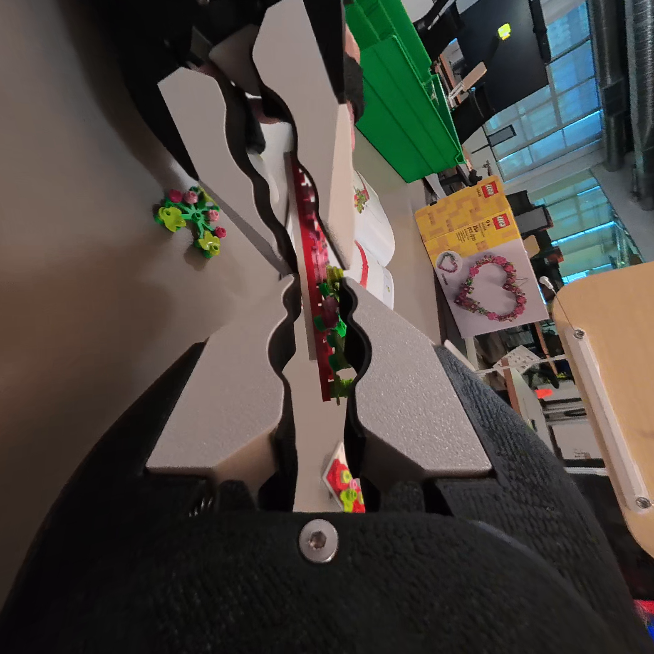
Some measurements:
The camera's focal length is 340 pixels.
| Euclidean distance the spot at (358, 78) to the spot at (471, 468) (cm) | 16 |
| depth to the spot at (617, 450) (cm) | 40 |
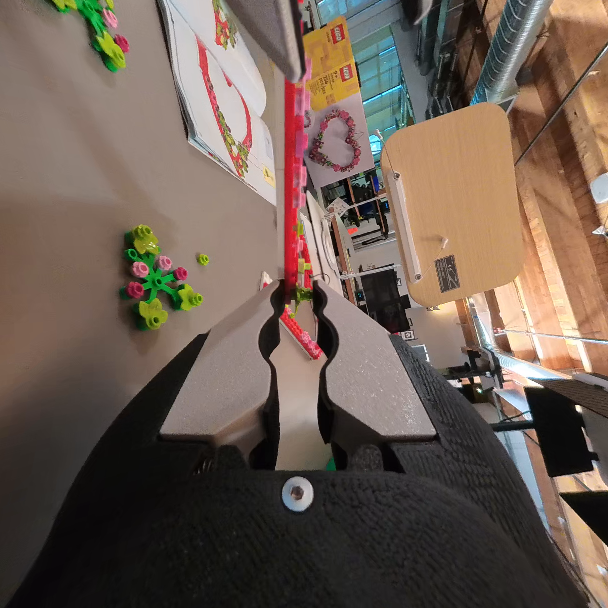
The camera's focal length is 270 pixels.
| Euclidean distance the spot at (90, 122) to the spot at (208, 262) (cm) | 9 |
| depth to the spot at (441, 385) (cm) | 8 |
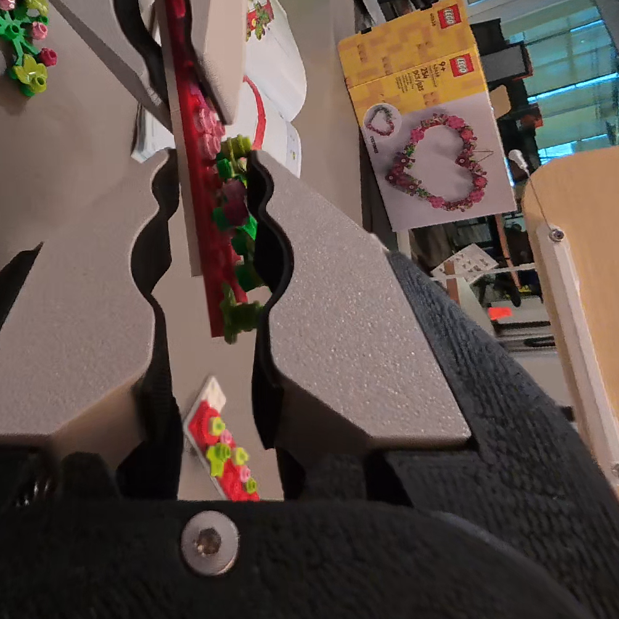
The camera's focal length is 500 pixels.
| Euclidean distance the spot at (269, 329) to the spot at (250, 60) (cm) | 31 |
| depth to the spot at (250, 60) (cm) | 33 |
